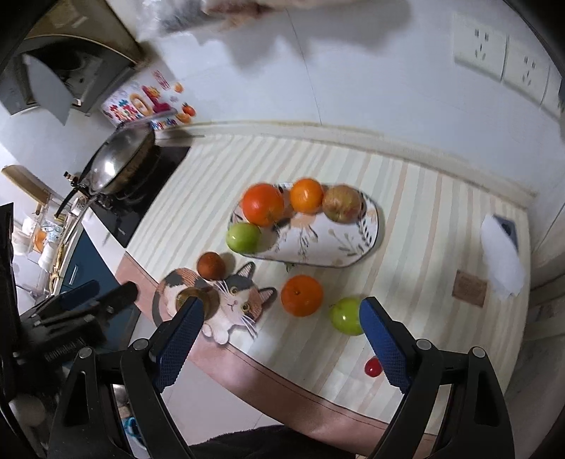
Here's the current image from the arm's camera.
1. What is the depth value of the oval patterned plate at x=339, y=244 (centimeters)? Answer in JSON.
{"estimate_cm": 35.4}
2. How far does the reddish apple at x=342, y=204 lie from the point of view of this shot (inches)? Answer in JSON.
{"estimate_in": 12.6}
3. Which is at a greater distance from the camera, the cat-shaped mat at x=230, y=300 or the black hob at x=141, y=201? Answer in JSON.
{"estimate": "black hob"}
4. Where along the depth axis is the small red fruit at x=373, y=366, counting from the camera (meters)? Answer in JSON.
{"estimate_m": 0.248}
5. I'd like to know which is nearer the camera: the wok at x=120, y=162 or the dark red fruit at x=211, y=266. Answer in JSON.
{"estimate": "dark red fruit"}
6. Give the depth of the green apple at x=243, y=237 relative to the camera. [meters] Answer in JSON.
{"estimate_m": 0.348}
